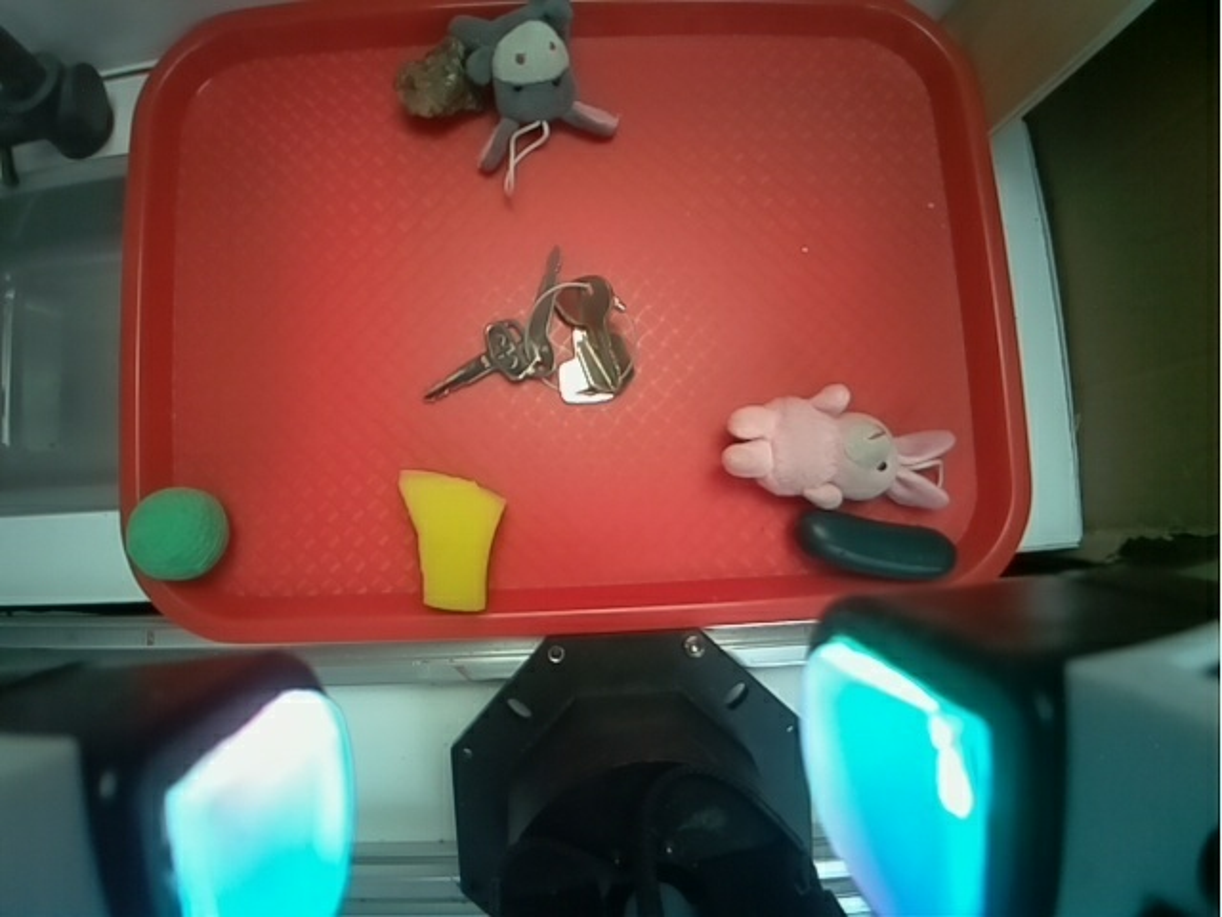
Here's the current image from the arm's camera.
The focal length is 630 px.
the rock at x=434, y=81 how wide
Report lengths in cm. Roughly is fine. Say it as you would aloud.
three centimetres
